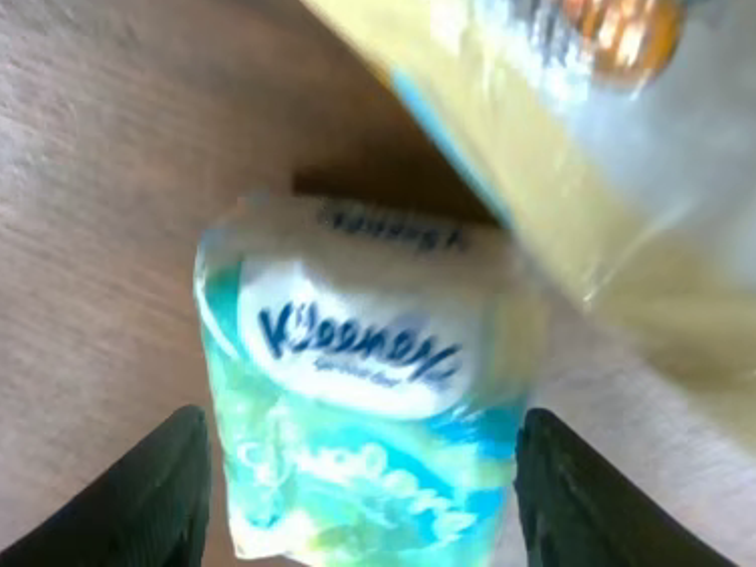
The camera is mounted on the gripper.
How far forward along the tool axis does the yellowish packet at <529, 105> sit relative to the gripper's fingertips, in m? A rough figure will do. 0.02
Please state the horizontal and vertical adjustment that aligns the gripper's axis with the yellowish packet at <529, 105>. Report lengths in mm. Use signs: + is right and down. [25, -44]
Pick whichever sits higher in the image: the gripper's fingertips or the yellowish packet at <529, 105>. the yellowish packet at <529, 105>
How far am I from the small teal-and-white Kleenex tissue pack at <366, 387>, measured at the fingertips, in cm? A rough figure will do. 1
